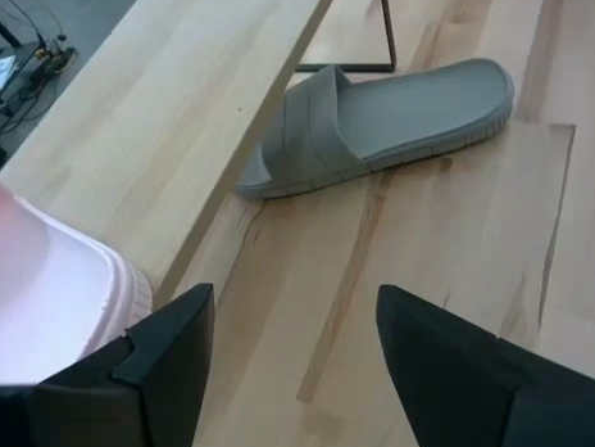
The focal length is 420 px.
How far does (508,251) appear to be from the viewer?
308mm

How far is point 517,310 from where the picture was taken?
0.938 ft

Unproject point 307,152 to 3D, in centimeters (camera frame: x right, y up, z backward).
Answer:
(0.7, 5.8, -34.4)

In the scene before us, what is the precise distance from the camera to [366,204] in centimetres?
36.2

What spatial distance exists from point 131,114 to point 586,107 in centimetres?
34.6

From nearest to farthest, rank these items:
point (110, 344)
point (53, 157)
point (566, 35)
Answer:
point (110, 344)
point (53, 157)
point (566, 35)

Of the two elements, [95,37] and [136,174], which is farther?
[95,37]

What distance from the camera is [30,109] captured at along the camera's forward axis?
238.8 cm

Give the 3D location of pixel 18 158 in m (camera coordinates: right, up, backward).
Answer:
(-0.208, 0.048, -0.290)

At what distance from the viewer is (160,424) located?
63 mm

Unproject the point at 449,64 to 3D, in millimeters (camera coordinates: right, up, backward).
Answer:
(144, 151, -412)

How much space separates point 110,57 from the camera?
0.33 m

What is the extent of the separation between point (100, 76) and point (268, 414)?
28.8 centimetres

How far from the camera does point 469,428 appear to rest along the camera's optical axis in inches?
2.79

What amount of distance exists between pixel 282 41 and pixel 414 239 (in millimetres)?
176

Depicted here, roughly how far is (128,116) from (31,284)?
13.7 cm

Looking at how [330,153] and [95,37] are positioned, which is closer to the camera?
[330,153]

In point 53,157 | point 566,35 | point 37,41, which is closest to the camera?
point 53,157

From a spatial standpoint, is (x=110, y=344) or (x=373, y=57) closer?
(x=110, y=344)

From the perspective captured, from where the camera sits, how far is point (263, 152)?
36.0cm

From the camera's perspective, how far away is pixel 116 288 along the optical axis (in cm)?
16.9

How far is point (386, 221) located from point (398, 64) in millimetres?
183

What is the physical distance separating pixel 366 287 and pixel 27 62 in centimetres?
296.4
